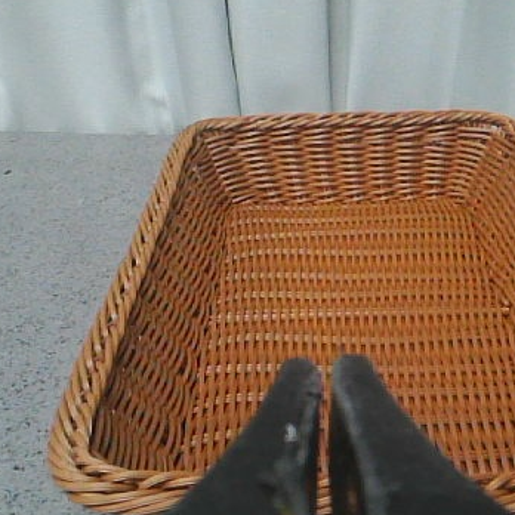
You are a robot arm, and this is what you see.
fingertip plane to the brown wicker basket at (418, 240) ... 34.9 cm
the brown wicker basket at (418, 240) horizontal offset from tool tip ... Right 6.8 cm
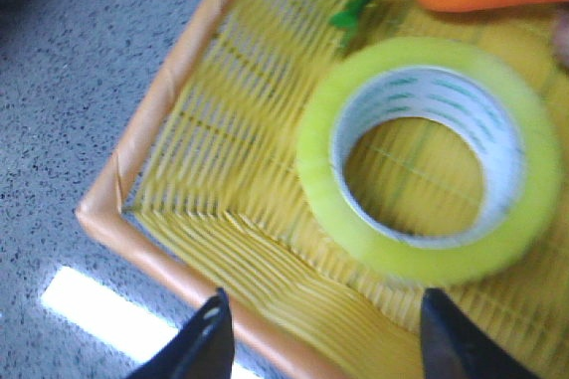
fingertip plane to the tape at (448, 82) ... 13.1 cm
the yellow basket at (209, 138) horizontal offset from tool tip ... Left 5.4 cm
